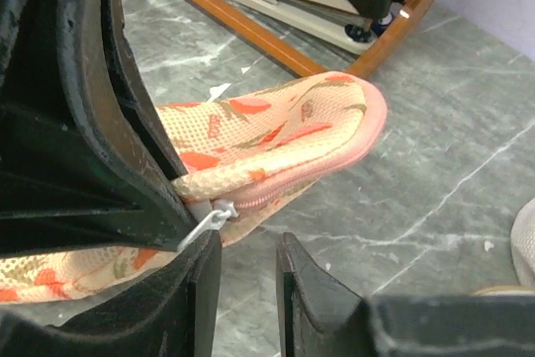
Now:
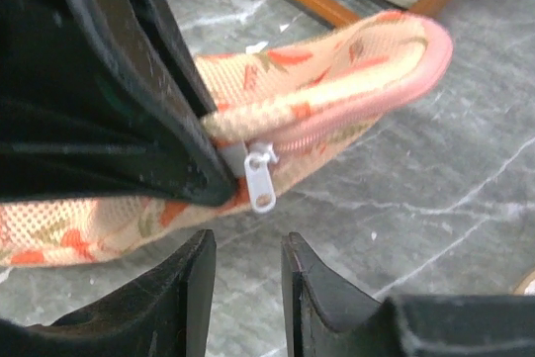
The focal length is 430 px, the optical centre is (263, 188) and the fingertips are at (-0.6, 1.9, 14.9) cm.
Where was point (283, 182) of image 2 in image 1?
[242, 230]
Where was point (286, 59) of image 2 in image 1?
[246, 109]
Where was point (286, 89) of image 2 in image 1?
[246, 142]
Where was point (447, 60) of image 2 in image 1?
[382, 125]
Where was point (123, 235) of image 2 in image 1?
[98, 277]
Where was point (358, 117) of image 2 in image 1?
[305, 179]
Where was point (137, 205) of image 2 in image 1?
[113, 250]
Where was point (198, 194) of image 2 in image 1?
[168, 242]
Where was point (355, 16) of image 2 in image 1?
[310, 61]
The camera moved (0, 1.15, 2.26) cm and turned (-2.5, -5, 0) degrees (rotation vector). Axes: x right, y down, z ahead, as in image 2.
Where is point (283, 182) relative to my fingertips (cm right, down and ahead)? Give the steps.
Same point in image 1: (242, 230)
Lens distortion: small
Corrected for the turn = (242, 230) rotated by (2.5, 5, 0) degrees = (280, 211)
Disparity in y = 211 - 182 = 29 px
Pixels from centre = 211 - 188 = 23 px
Depth = (focal length * move down - pixels from centre * move ahead) / disparity = (430 * 1.15 - 23 * 2.26) / 29 = (494.5 - 51.98) / 29 = 442.52 / 29 = 15.3 cm
Right of the camera = (x - centre x) * depth / focal length = (283 - 263) * 15.3 / 430 = 0.7 cm
Down from the camera = (y - centre y) * depth / focal length = (182 - 188) * 15.3 / 430 = -0.2 cm
Offset = (right, down, depth) - fingertips = (0.7, -0.2, 15.3) - (-0.6, 1.9, 14.9) = (1.3, -2.1, 0.4) cm
Would the fingertips close on that exact spot? no
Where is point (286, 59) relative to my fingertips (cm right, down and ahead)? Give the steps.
Same point in image 1: (246, 109)
Lens distortion: small
Corrected for the turn = (246, 109) rotated by (2.5, 5, 0) degrees = (284, 89)
Disparity in y = 89 - 59 = 30 px
Pixels from centre = 89 - 188 = -99 px
Depth = (focal length * move down - pixels from centre * move ahead) / disparity = (430 * 1.15 - (-99) * 2.26) / 30 = (494.5 - (-223.74)) / 30 = 718.24 / 30 = 23.9 cm
Right of the camera = (x - centre x) * depth / focal length = (286 - 263) * 23.9 / 430 = 1.3 cm
Down from the camera = (y - centre y) * depth / focal length = (59 - 188) * 23.9 / 430 = -7.2 cm
Offset = (right, down, depth) - fingertips = (1.3, -7.2, 23.9) - (-0.6, 1.9, 14.9) = (1.9, -9.1, 9.0) cm
Would the fingertips close on that exact spot? no
